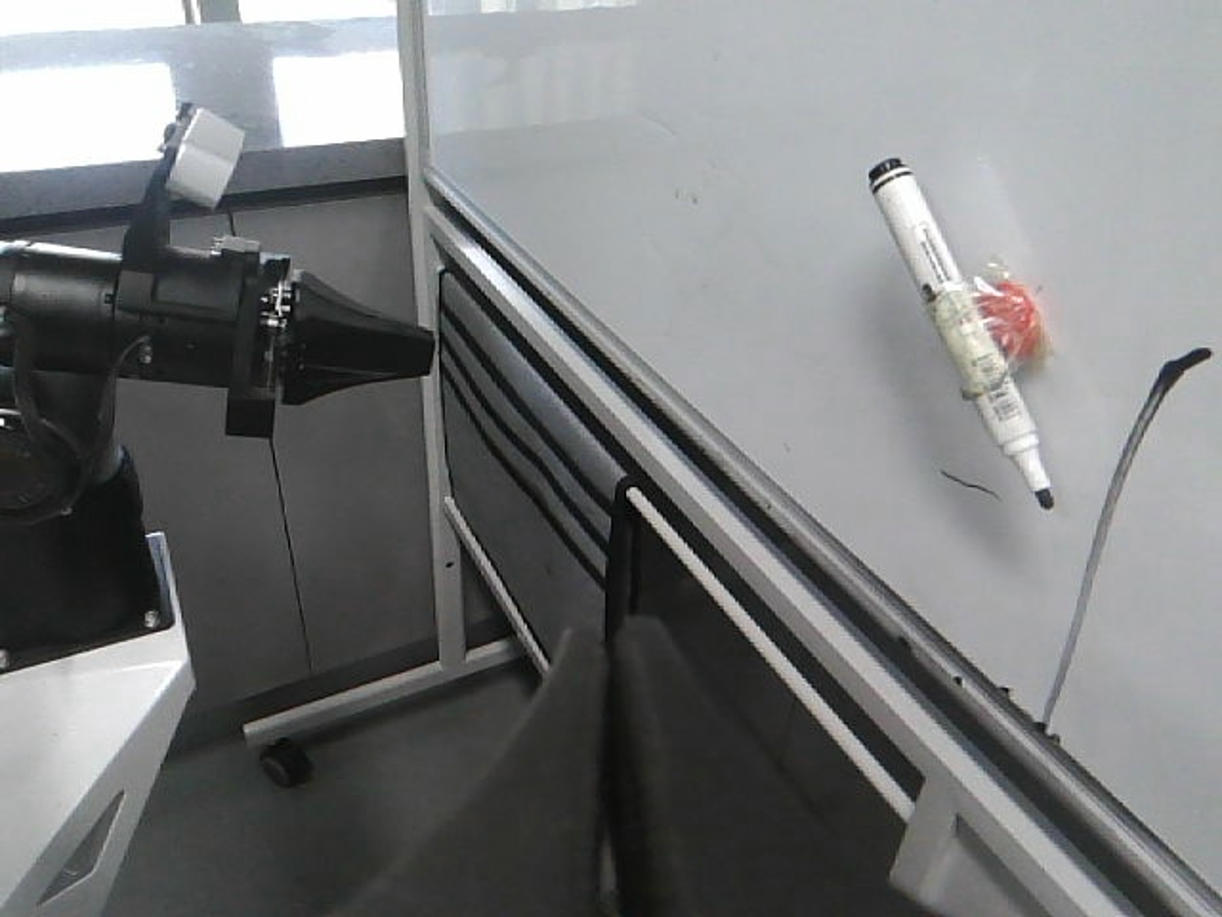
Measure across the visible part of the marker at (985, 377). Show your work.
Real size ≈ 13.8 cm
Endpoints: (885, 160), (1046, 509)
Size in the image = √((1046 − 885)² + (509 − 160)²) = 384 px
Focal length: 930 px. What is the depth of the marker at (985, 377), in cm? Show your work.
Distance = focal length × real size ÷ size in the image = 930 × 13.8 ÷ 384 = 33.4 cm
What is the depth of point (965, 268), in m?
0.348
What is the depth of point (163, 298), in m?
0.400
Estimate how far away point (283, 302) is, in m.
0.421
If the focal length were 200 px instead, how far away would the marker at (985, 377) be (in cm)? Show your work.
Distance = focal length × real size ÷ size in the image = 200 × 13.8 ÷ 384 = 7.2 cm
